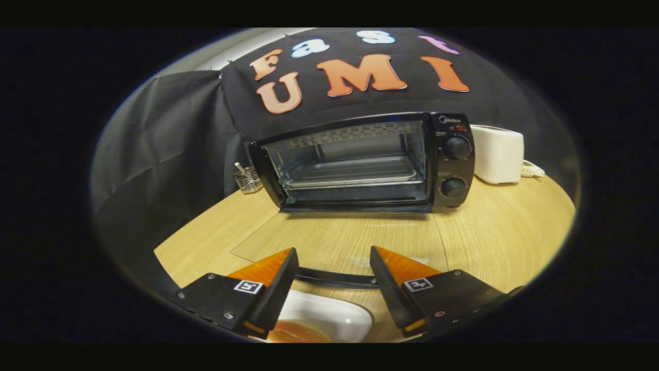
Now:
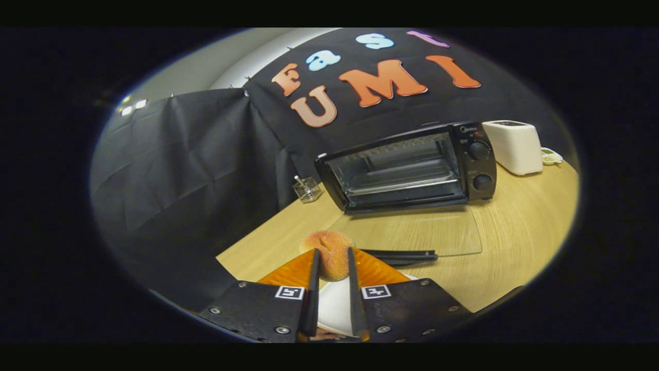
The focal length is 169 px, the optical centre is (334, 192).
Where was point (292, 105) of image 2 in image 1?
[259, 89]
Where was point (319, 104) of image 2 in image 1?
[286, 90]
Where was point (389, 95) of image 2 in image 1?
[363, 87]
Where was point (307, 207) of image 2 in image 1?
[246, 199]
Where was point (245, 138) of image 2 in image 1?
[201, 120]
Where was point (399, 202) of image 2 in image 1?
[346, 202]
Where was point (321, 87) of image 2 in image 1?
[294, 74]
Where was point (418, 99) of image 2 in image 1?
[393, 95]
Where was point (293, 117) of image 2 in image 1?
[255, 101]
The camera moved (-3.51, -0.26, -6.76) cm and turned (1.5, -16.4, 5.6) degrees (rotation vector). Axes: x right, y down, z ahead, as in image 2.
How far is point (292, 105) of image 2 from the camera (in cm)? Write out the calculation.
In image 1: (259, 89)
Lens distortion: too large to triangulate
Depth ≈ 100.9 cm
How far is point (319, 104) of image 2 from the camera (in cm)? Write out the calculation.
In image 1: (286, 90)
Lens distortion: too large to triangulate
Depth ≈ 92.5 cm
